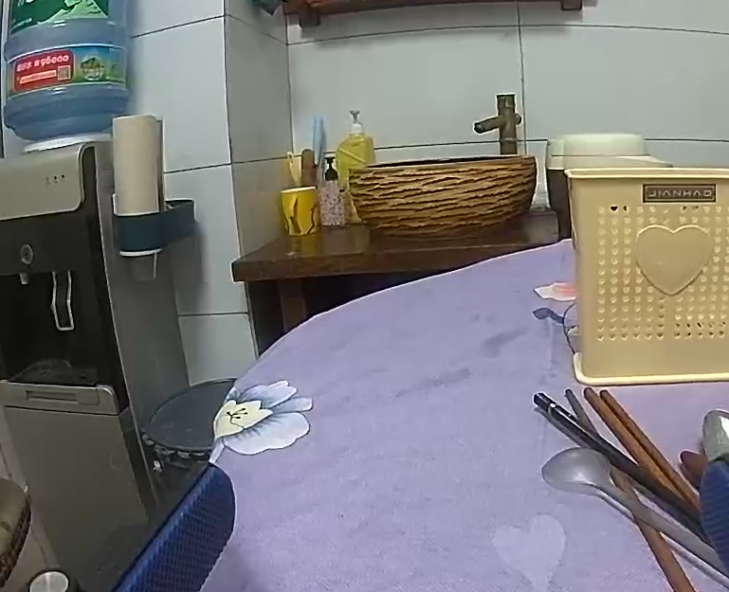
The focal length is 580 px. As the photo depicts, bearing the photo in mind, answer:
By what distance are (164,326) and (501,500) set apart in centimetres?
97.6

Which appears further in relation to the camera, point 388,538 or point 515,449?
point 515,449

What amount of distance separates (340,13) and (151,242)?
80.6 cm

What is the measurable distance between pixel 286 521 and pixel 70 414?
2.803 feet

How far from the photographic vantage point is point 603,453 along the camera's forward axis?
307 mm

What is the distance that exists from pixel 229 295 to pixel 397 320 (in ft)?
2.14

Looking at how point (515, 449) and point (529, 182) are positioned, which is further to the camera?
point (529, 182)

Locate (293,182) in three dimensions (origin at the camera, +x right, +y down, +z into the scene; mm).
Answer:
(-184, -284, 1447)

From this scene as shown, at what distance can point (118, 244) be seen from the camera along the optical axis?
94.6 centimetres

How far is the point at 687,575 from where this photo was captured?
0.670 ft

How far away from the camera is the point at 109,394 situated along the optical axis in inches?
37.29

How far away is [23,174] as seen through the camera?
2.853 ft

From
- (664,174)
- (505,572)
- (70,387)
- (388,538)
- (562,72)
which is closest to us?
(505,572)

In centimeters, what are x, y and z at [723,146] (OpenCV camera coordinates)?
(93.1, -40.4, 128.6)

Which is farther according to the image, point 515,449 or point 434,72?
point 434,72

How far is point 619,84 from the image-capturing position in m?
1.30

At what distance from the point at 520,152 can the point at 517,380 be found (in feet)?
3.58

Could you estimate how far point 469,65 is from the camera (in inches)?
53.43

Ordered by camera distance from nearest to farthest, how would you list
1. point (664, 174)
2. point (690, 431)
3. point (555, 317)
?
point (690, 431)
point (664, 174)
point (555, 317)

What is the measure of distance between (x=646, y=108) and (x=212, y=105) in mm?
1041

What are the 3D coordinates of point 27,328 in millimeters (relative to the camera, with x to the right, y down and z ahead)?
(-647, 59, 976)

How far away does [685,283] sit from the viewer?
1.189 ft

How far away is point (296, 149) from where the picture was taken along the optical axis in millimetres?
1475
